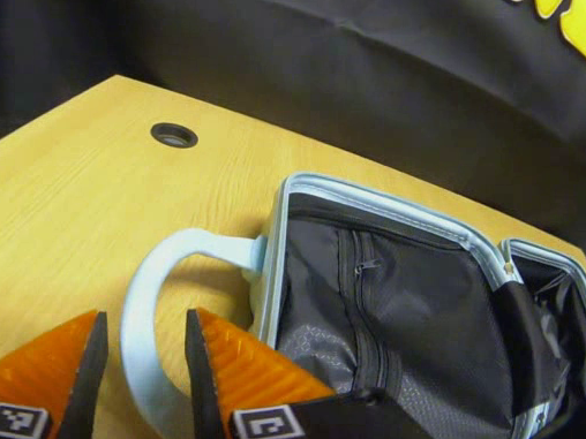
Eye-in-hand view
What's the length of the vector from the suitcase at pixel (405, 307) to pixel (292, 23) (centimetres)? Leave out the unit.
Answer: 38.1
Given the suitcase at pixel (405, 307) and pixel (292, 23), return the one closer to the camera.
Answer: suitcase at pixel (405, 307)
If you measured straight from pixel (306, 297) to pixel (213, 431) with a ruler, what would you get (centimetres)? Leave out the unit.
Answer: 14.0
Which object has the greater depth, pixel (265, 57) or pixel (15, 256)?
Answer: pixel (265, 57)
